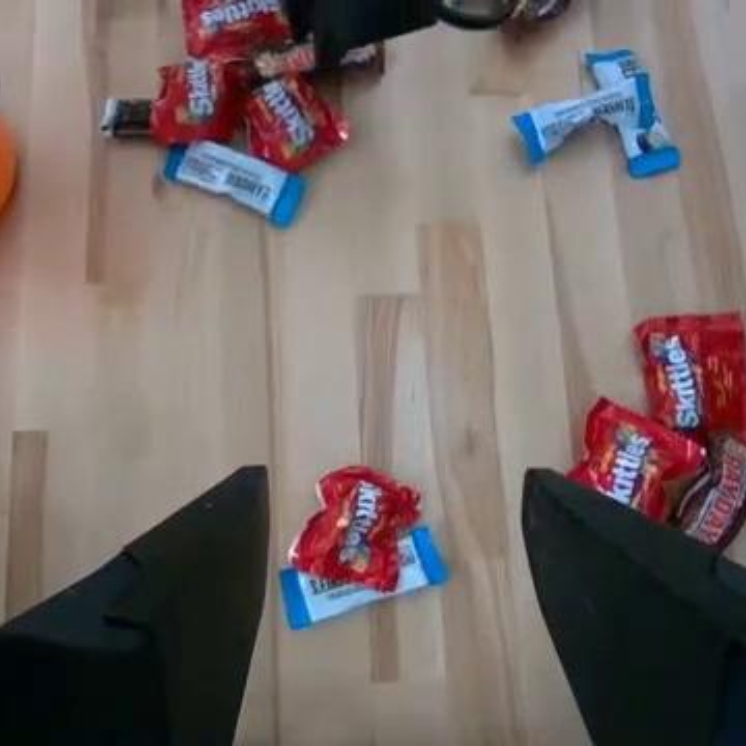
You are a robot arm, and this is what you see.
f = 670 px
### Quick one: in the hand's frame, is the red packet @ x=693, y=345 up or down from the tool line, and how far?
Down: 6.6 centimeters

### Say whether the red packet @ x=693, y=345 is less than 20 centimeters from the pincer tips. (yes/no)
No

